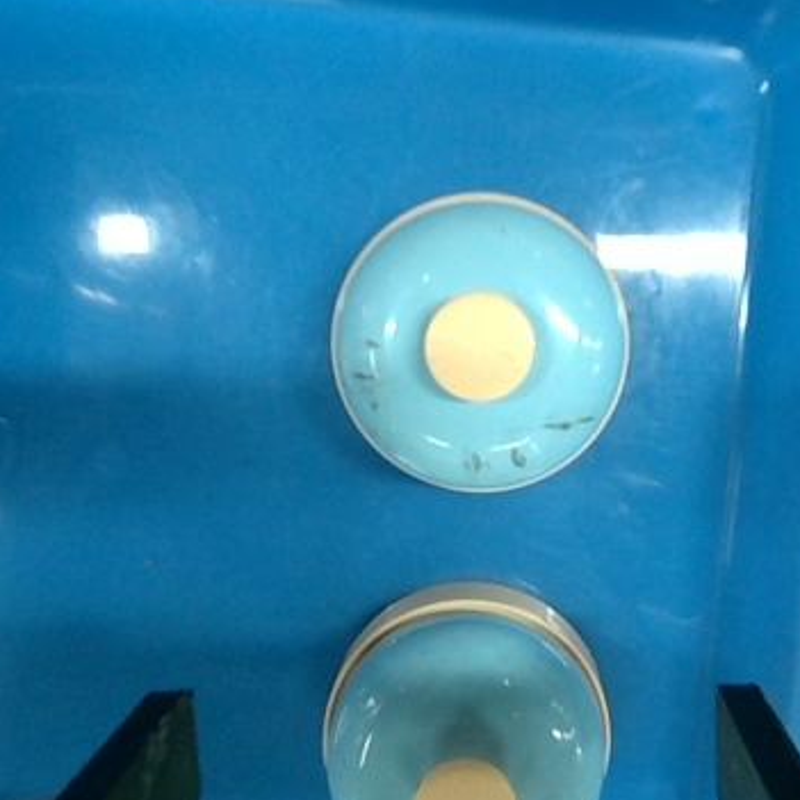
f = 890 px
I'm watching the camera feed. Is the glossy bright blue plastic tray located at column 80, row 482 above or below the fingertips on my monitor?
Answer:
above
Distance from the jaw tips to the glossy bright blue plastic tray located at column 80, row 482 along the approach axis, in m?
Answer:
0.044
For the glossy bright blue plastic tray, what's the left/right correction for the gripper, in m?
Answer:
0.089 to the left
